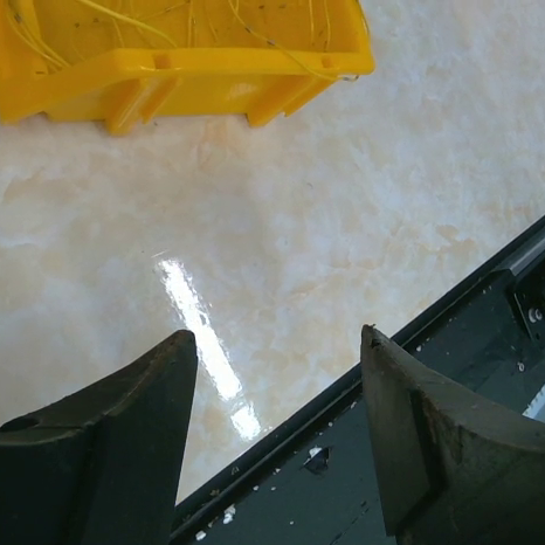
**Give me the fingertip distance to the yellow bin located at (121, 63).**
About 120 millimetres.

